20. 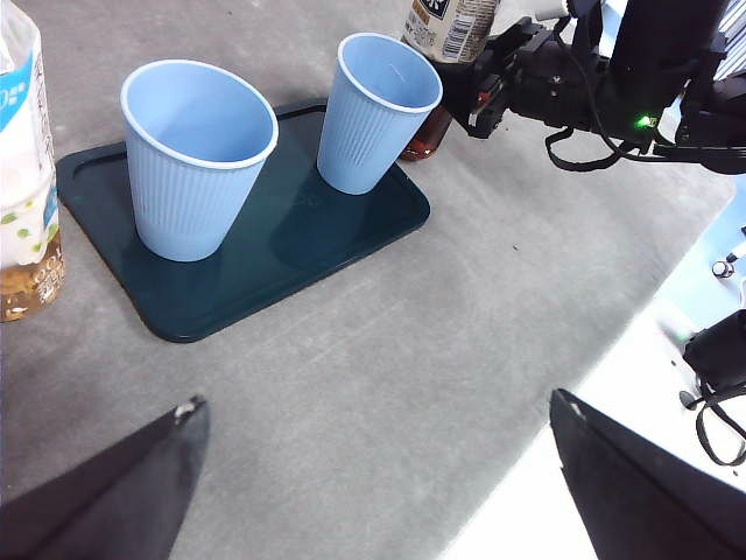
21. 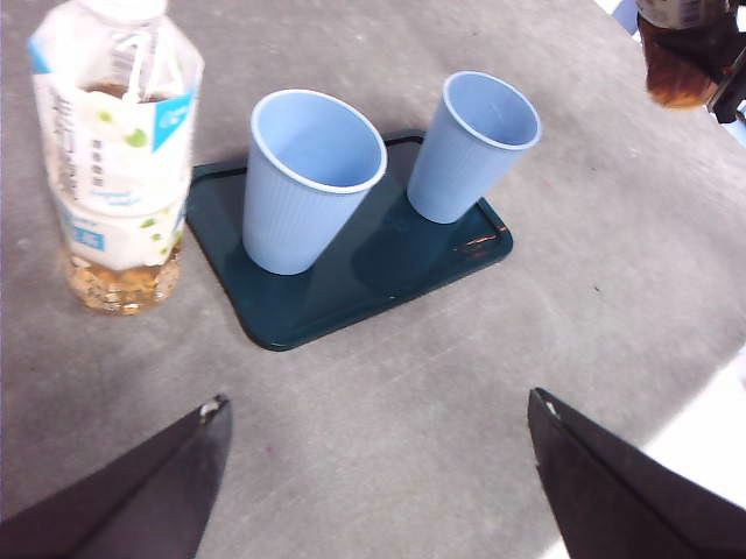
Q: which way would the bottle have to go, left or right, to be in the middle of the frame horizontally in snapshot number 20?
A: Right
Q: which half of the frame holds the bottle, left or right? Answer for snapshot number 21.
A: Left
